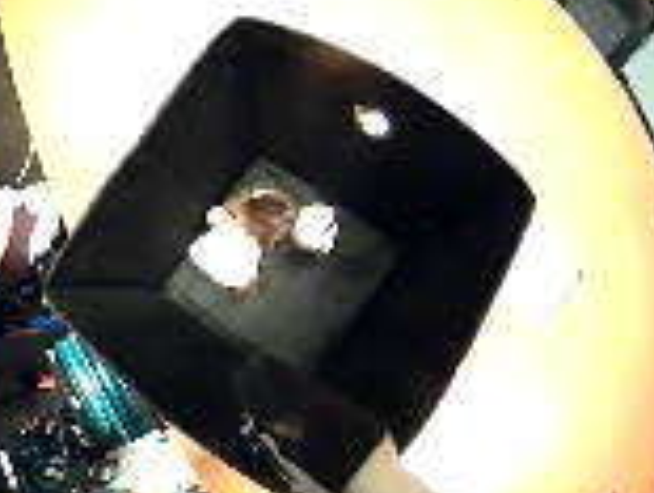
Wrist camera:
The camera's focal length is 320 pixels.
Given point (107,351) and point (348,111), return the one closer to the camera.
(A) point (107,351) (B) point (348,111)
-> A
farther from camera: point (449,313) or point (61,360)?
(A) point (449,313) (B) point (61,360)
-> B
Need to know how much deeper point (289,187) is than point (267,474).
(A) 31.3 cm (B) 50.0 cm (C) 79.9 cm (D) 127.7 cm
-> A
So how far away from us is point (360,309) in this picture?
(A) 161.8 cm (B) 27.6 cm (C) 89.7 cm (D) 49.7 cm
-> D
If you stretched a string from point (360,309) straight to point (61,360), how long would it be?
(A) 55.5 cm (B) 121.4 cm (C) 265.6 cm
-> A
